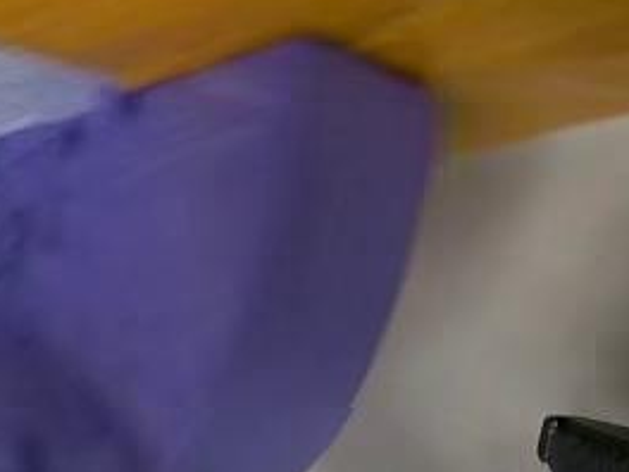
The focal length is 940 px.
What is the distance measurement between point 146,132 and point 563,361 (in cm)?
5.5

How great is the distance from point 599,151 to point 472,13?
3.5 cm

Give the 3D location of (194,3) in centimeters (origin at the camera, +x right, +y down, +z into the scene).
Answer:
(-1.0, -1.8, 7.7)

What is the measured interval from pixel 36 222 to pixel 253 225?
28 millimetres

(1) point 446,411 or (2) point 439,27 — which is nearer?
(2) point 439,27

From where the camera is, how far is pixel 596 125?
116 millimetres

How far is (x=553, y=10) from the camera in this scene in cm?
8.9

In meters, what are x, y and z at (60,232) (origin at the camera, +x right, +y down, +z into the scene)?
(-0.028, -0.001, 0.102)

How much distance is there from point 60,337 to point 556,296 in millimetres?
57

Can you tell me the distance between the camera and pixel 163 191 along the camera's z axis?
9.4cm

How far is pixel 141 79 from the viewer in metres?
0.093

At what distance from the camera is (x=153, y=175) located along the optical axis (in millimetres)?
94

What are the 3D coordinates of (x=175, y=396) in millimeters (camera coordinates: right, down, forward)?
(-14, 16, 95)

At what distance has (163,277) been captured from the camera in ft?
0.309

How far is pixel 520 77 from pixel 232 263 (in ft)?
0.115

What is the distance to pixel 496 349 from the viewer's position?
0.117 meters

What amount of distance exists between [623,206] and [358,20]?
44mm

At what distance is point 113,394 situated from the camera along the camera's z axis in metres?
0.097

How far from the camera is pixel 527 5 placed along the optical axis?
0.086 metres
